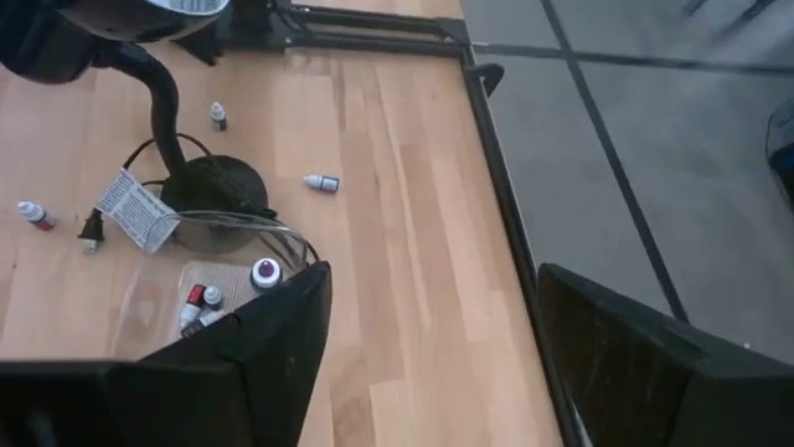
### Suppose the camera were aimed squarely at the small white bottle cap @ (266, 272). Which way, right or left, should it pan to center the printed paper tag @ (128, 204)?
left

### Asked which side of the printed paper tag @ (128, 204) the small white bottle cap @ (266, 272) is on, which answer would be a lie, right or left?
left

